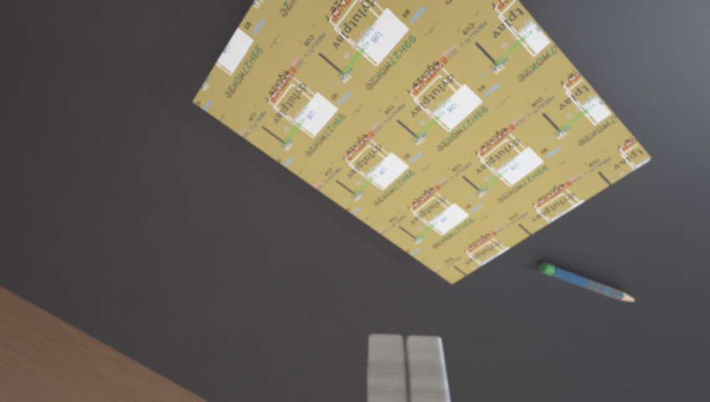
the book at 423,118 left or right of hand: right
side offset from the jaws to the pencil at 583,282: right by 6 inches
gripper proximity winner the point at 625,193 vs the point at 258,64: the point at 258,64
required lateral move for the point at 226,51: left
